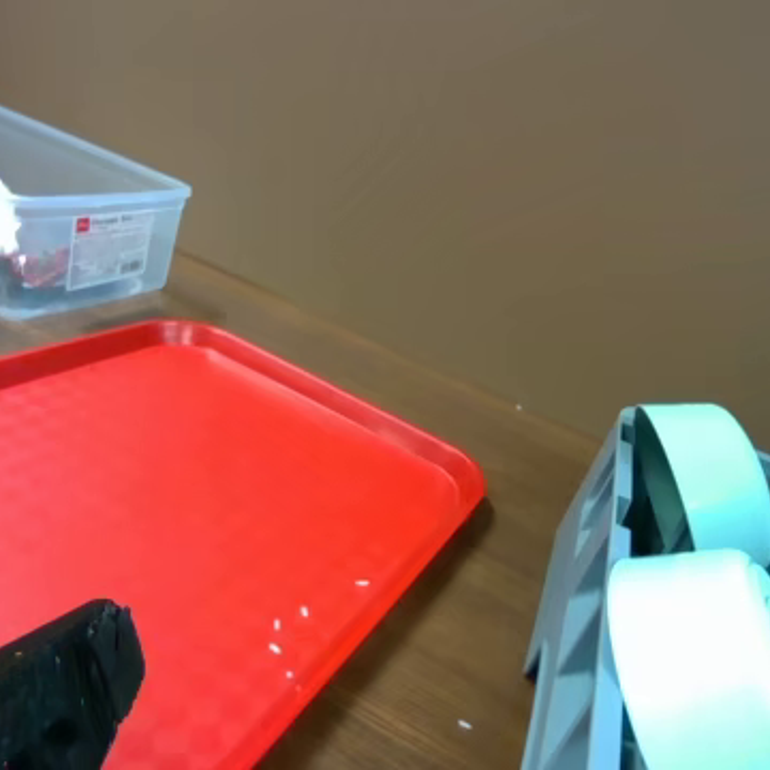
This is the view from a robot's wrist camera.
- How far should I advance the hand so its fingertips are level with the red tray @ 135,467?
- 27cm.
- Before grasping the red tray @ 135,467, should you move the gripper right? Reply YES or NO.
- NO.
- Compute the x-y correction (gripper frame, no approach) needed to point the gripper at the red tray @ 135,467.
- Left by 19cm, down by 14cm.
